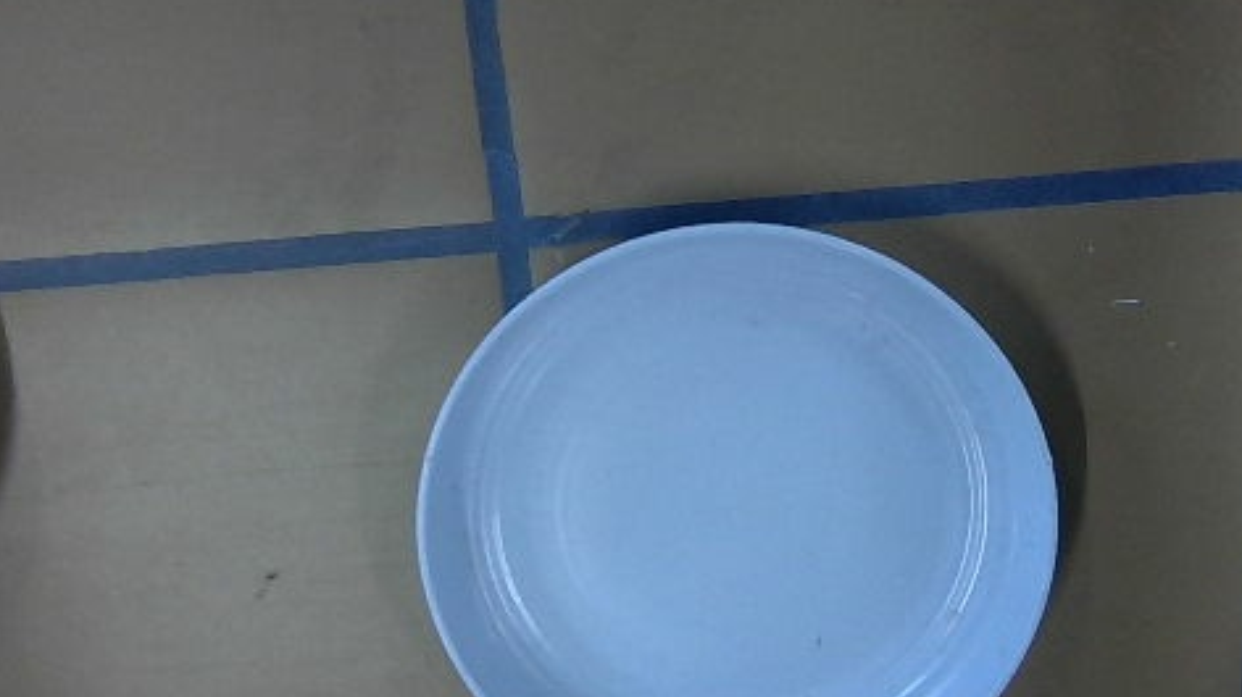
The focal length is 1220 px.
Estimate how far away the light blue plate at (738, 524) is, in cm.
38.9
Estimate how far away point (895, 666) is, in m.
0.41
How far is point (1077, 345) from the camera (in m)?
0.40
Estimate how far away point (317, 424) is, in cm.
40.6
